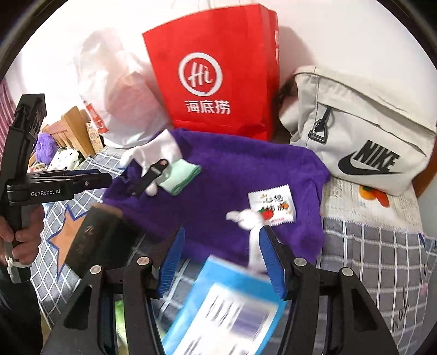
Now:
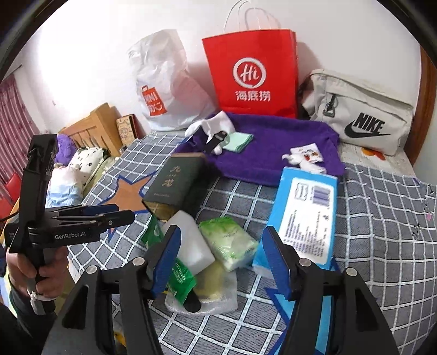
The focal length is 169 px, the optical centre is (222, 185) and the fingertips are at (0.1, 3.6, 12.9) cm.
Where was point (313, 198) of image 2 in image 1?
[234, 325]
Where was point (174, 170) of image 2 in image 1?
[87, 232]
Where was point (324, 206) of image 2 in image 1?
[248, 338]
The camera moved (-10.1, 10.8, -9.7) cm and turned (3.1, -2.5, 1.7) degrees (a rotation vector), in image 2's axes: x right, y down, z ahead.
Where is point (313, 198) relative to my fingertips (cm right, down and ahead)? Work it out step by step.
In image 1: (234, 325)
Lens distortion: too large to triangulate
Depth ≈ 19.8 cm
Right of the camera ≈ 12.1 cm
Down from the camera ≈ 1.7 cm
From the fingertips = (right, down, depth) − fingertips = (12.1, 1.7, 19.8) − (0.1, 3.6, 12.9) = (12.0, -1.9, 6.9) cm
Between the fingers? no
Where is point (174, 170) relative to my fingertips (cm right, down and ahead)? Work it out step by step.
In image 1: (87, 232)
Lens distortion: too large to triangulate
Depth ≈ 28.1 cm
Right of the camera ≈ -8.2 cm
Down from the camera ≈ -2.6 cm
From the fingertips = (right, down, depth) − fingertips = (-8.2, -2.6, 28.1) − (0.1, 3.6, 12.9) = (-8.3, -6.2, 15.2) cm
Between the fingers? no
